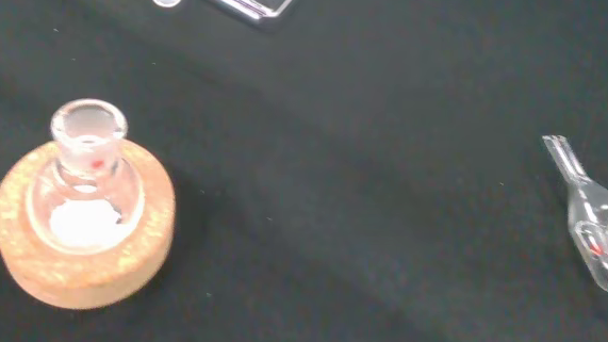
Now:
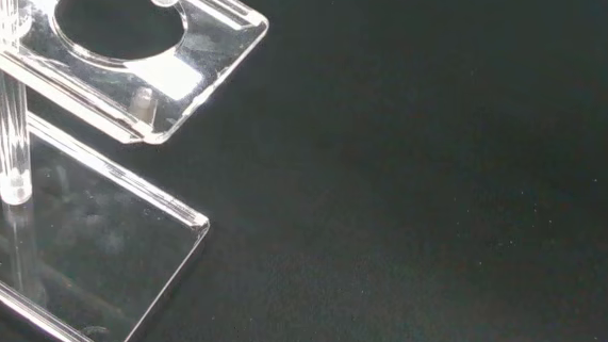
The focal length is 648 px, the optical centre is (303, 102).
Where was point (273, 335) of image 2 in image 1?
[388, 15]
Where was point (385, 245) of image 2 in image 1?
out of view
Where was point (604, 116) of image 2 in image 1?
out of view
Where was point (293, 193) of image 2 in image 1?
out of view
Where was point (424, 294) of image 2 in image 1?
[504, 2]
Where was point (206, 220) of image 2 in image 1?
out of view
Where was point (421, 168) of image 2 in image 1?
out of view
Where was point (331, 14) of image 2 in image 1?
out of view
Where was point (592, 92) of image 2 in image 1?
out of view
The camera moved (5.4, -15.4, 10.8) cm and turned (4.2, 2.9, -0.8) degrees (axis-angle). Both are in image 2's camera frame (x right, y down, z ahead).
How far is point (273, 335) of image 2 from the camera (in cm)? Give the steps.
Match in image 1: (388, 15)
Lens distortion: small
With the camera's turn undone = (388, 15) rotated by (-4.2, -2.9, 0.8) degrees = (355, 64)
Parallax in y = 64 - 335 = -271 px
Pixels from centre = 64 - 102 = -38 px
Depth = (focal length * move down - pixels from centre * move ahead) / parallax = (648 * (-15.4) - (-38) * 10.8) / (-271) = (-9979.2 - (-410.4)) / (-271) = -9568.8 / (-271) = 35.3 cm
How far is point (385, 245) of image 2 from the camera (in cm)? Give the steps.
Match in image 1: out of view, so can't triangulate
Depth ≈ 41.4 cm
